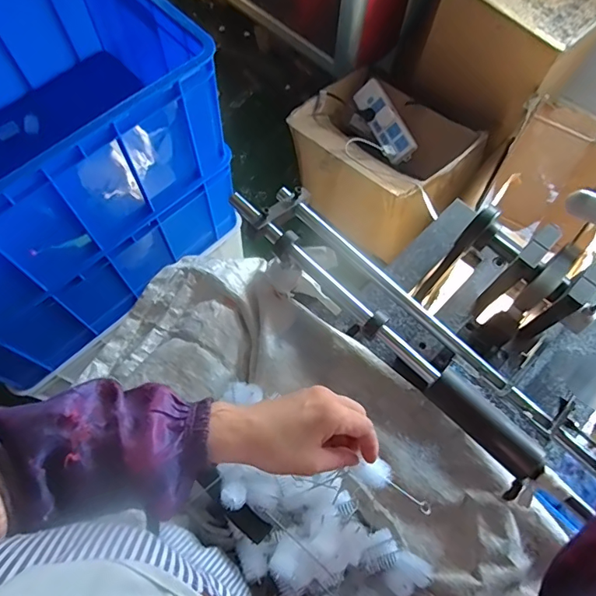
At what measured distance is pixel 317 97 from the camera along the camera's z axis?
1.331 m

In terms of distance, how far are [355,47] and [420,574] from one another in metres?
1.256

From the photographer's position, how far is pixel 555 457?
571 millimetres

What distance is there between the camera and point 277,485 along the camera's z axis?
51.2 cm

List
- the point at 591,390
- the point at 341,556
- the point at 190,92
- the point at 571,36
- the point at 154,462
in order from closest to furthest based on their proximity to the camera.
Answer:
the point at 154,462 → the point at 341,556 → the point at 591,390 → the point at 190,92 → the point at 571,36

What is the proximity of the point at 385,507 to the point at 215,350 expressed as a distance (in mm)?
276

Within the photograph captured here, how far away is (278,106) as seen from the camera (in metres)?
1.609

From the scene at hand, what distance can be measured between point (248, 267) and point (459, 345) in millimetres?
320

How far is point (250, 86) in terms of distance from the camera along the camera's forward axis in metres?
1.677

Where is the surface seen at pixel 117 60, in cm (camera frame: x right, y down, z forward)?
(-38.9, -51.3, 102.3)

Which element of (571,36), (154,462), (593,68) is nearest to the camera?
(154,462)

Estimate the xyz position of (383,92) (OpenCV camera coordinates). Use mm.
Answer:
(237, -566, 1307)

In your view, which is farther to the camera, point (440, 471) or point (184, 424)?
point (440, 471)

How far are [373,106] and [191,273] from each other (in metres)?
0.892

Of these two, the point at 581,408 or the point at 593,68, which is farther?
the point at 593,68

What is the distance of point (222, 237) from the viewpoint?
1126 millimetres

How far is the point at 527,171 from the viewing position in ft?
3.922

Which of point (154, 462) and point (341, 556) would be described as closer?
point (154, 462)

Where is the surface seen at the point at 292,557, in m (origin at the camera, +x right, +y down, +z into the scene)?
(-0.005, 0.260, 0.475)

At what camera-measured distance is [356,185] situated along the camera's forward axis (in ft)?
3.923

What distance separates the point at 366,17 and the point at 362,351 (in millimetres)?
1003

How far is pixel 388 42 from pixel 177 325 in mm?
1207

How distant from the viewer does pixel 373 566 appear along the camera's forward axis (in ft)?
1.699
